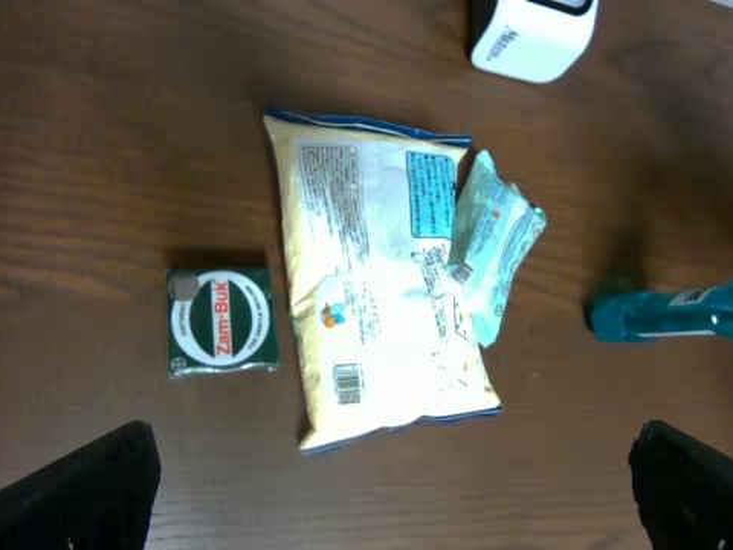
Estimate depth: the spot at column 353, row 155. Use cm. Round it.
30 centimeters
Nearer to camera: the spot at column 132, row 190, or the spot at column 574, row 517?
The spot at column 132, row 190
Figure out whether the spot at column 558, row 333 or the spot at column 26, row 103 is nearer the camera.
The spot at column 26, row 103
distance from the spot at column 26, row 103 to the spot at column 434, row 349? Use cm. Round it.
29 centimeters
If I drew a straight line from the spot at column 353, row 155 to the spot at column 558, row 333, how long would it be? Use cm. Round it.
23 centimeters
Quick one: depth of the spot at column 570, row 78? Use cm. Round it.
45 centimeters
Looking at this photo, what's the depth of the spot at column 434, row 349? Use cm. Round it.
31 centimeters
How far would I have to move to get from the spot at column 574, row 517 to the spot at column 132, row 190 in a straight line? Use cm. Round it.
40 centimeters
